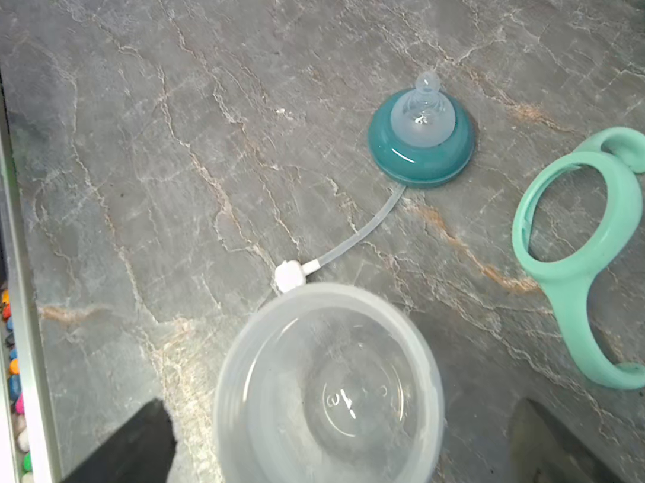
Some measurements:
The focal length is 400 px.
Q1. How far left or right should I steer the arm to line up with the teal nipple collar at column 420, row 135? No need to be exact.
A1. 2 in to the right, more or less.

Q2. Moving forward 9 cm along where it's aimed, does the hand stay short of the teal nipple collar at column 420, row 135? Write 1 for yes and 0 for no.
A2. 1

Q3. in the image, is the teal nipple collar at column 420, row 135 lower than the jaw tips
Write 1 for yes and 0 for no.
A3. 0.

